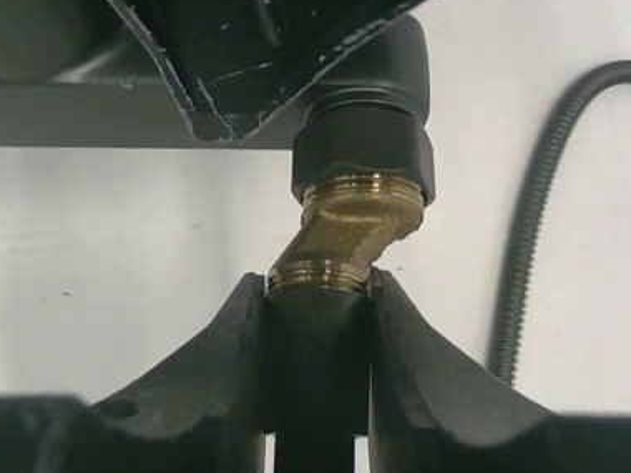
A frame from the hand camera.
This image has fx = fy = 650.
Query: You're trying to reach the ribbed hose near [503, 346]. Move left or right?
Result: right
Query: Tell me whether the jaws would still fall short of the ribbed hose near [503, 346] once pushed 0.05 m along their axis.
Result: yes
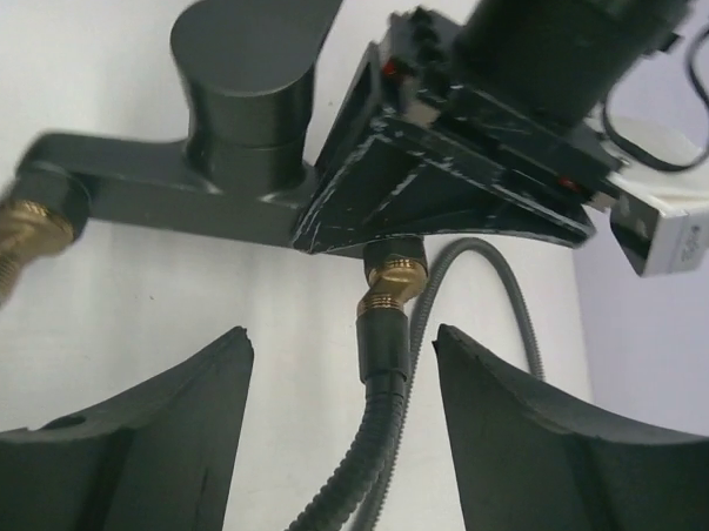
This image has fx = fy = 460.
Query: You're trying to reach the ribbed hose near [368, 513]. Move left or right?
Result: right
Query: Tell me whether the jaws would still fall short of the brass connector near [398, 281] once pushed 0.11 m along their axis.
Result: no
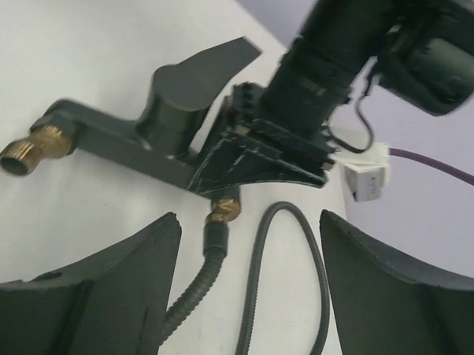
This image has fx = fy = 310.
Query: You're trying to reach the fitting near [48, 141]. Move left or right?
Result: left
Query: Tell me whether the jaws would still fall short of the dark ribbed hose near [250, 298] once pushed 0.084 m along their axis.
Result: no
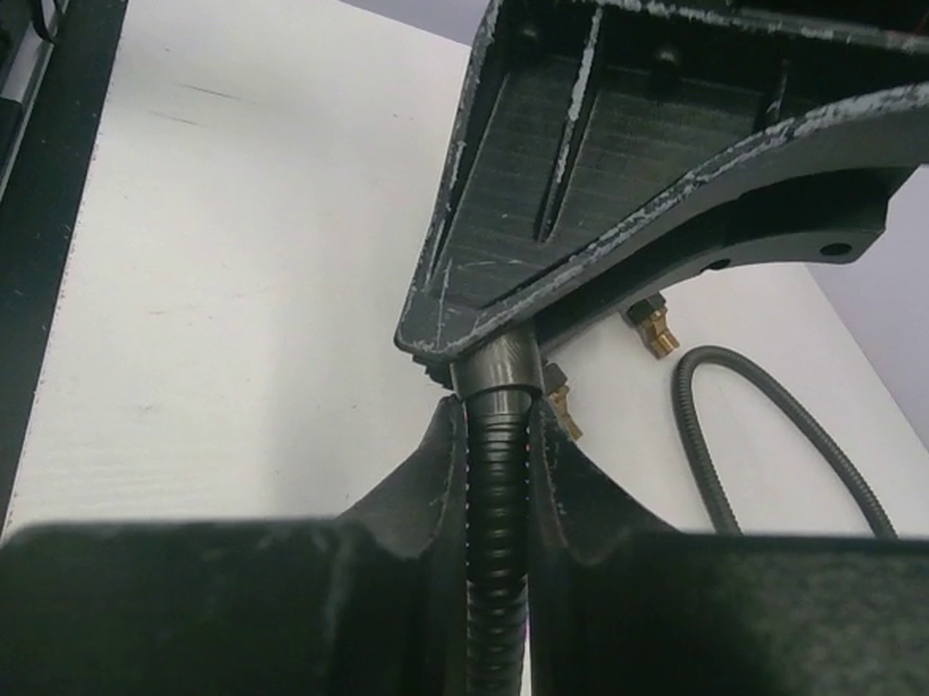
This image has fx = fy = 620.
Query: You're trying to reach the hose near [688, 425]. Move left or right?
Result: right
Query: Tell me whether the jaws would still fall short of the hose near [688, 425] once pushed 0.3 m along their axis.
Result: no
